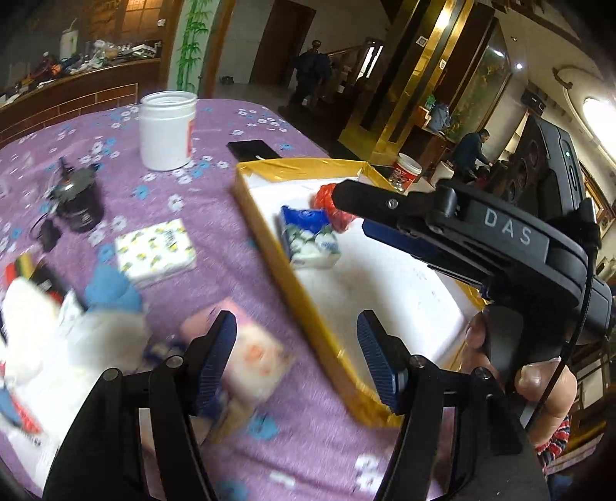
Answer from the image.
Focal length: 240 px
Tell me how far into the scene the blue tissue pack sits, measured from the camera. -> 242 millimetres
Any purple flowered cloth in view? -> yes
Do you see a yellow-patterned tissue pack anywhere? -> yes
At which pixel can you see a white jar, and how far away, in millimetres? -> x=168, y=129, 254 millimetres
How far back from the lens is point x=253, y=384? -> 132 millimetres
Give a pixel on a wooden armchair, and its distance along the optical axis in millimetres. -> not in the image
